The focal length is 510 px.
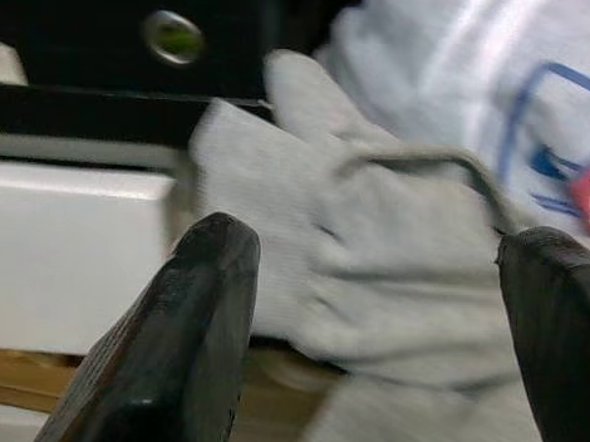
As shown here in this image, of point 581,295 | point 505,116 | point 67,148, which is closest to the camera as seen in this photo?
point 581,295

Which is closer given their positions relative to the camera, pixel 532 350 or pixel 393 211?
pixel 532 350

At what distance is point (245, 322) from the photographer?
3.50 inches

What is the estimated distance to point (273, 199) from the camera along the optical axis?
19.1cm

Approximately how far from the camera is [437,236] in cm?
17.5

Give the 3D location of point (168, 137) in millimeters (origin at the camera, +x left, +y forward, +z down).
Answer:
(66, 276, -44)

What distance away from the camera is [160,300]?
0.069m

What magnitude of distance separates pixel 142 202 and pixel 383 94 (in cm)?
15.3

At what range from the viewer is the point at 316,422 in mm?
188

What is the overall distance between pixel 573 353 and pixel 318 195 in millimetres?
125

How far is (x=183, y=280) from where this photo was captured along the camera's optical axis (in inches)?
2.86

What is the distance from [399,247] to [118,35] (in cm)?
17.0

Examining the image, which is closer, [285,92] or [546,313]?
[546,313]

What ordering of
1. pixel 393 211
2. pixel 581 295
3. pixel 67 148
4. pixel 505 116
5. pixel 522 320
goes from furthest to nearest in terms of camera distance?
pixel 67 148 → pixel 505 116 → pixel 393 211 → pixel 522 320 → pixel 581 295

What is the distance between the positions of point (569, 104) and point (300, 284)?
157 mm

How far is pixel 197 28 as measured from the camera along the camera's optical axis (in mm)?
241

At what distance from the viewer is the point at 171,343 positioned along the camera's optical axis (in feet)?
0.203

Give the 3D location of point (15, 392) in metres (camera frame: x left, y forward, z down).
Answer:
(0.235, 0.452, 0.145)

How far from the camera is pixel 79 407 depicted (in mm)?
59

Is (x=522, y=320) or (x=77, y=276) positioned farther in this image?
(x=77, y=276)

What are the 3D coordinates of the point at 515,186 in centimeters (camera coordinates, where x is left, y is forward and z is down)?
(-11.0, 24.4, -1.7)

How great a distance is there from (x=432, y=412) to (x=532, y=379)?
106 millimetres

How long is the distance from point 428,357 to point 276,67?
0.508 ft
